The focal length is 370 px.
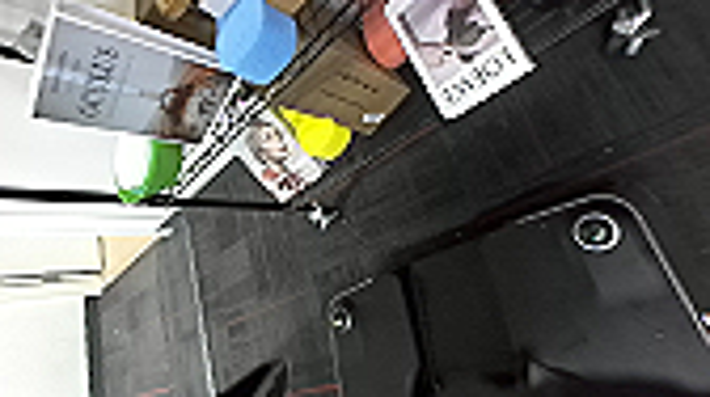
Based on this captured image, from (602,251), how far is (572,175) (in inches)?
13.19

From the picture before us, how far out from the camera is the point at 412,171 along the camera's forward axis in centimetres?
108.3

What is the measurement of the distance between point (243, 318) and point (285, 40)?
1.387m

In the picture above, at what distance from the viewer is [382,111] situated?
859 millimetres

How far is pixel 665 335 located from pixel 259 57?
2.119 ft

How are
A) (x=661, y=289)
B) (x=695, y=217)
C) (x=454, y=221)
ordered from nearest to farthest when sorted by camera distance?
(x=661, y=289) < (x=695, y=217) < (x=454, y=221)

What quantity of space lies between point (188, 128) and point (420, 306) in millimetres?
575

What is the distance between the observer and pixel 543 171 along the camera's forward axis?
2.792 ft

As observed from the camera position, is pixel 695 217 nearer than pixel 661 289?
No

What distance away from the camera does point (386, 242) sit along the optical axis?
3.708ft

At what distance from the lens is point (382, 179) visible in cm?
115.4

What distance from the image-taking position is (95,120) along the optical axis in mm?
582

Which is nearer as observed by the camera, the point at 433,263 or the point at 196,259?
the point at 433,263

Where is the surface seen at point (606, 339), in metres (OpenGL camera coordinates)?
(0.363, -0.192, -0.509)

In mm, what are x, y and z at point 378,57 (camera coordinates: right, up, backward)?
(71, 310, -790)

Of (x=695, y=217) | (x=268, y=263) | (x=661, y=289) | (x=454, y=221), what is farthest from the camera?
(x=268, y=263)

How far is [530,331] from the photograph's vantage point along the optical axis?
0.579m

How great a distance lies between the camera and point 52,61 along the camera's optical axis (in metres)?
0.469

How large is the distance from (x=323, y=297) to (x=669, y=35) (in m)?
1.130

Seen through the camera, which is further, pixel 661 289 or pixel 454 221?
pixel 454 221

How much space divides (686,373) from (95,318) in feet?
12.750

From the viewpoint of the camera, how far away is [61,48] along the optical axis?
1.503ft

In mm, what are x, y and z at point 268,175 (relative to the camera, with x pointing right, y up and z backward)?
(-216, 75, -1041)
